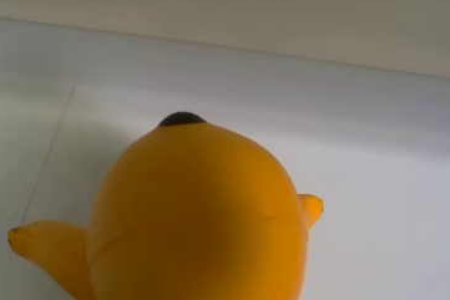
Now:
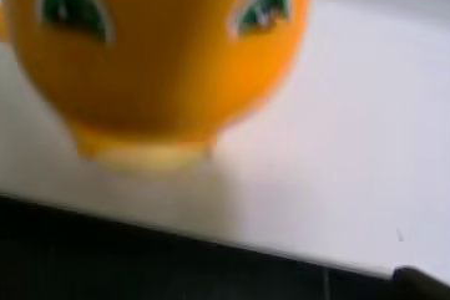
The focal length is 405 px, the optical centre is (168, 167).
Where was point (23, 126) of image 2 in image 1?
[48, 285]
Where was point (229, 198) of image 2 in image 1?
out of view
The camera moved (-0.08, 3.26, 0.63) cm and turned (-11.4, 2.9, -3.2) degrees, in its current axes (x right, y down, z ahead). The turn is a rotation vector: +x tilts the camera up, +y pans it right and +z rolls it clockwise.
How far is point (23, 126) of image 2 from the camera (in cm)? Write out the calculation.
In image 1: (48, 285)
Lens distortion: small
Corrected for the turn = (48, 285) rotated by (11.4, -2.9, 3.2) degrees = (26, 195)
Shift in y = 195 - 126 = 69 px
Pixels from centre = 195 - 167 = 28 px
Depth = (focal length * move down - pixels from centre * move ahead) / shift = (405 * 3.26 - 28 * 0.63) / 69 = (1320.3 - 17.64) / 69 = 1302.66 / 69 = 18.9 cm
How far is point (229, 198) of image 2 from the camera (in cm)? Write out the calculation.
In image 1: out of view, so can't triangulate
Depth: about 18.1 cm
